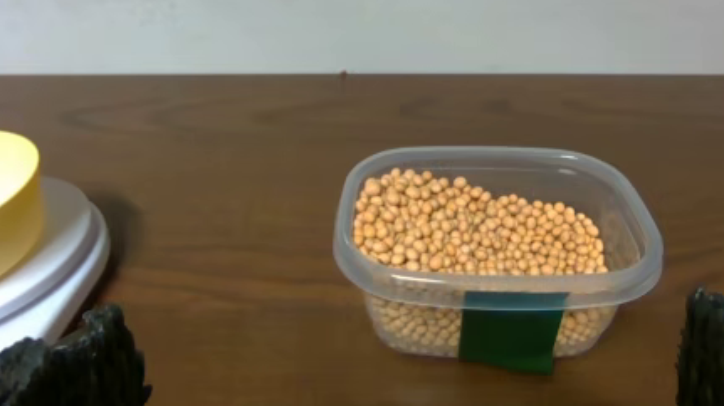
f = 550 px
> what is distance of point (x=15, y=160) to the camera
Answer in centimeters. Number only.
32.8
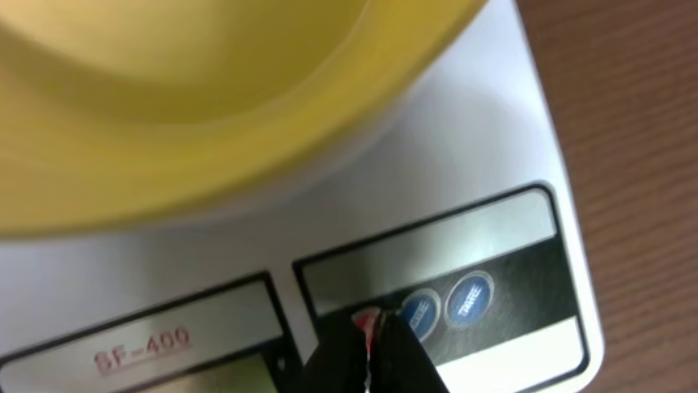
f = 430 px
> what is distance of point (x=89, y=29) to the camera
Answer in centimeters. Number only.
8.5
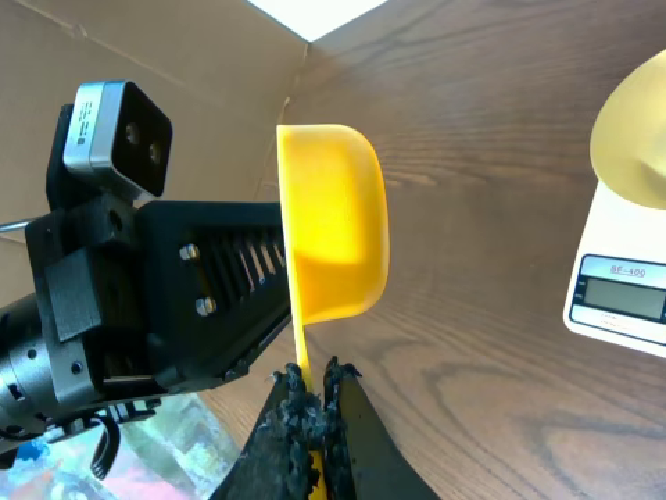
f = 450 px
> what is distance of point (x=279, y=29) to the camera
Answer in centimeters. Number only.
95.8
